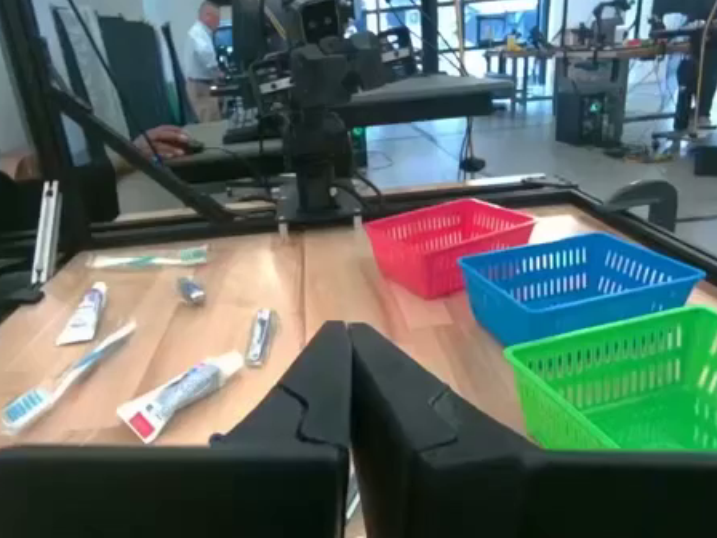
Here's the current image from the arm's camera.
Would lining up on the toothbrush seen at (x=29, y=407) mean heading right?
No
For the next grasp on the white toothpaste tube seen at (x=146, y=412), shift left or shift right?
Left
Which vertical adjustment, up or down in the camera picture, aims the jaws straight at the toothbrush seen at (x=29, y=407)?
Down
What is the forward (approach-axis) distance from the jaw tips to the toothbrush seen at (x=29, y=407)?
22.9 centimetres
